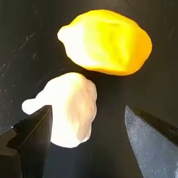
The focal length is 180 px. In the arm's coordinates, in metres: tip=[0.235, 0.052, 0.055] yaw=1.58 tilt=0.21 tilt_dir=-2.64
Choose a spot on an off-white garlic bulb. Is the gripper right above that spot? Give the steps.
Off-white garlic bulb: pixel (69, 109)
Where the gripper would land: (91, 107)
Error right in the image: about -0.014 m
Error up in the image: about 0.000 m
Image right, in the arm's axes = (cos(yaw), sin(yaw)) = (cos(1.58), sin(1.58)) = (-0.009, 1.000)
Image up, in the arm's axes = (-sin(yaw), cos(yaw)) = (-1.000, -0.009)
Move = error right * image right + error up * image up = -0.014 * (-0.009, 1.000) + 0.000 * (-1.000, -0.009) = (0.000, -0.014) m
New position = tip + move = (0.235, 0.052) + (0.000, -0.014) = (0.235, 0.038) m
Distance to move = sqrt(0.000^2 + (-0.014)^2) = 0.014 m
Lined up (within 0.02 m)? 0.014 < 0.02, so yes
